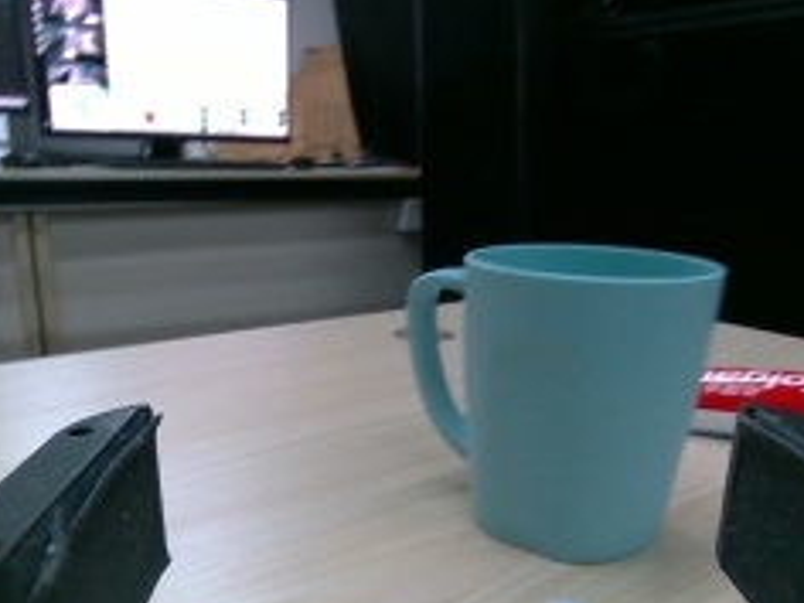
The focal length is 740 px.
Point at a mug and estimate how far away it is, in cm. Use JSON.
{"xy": [574, 396], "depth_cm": 23.4}
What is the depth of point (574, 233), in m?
1.604
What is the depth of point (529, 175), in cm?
151.3
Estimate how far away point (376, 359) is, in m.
0.506
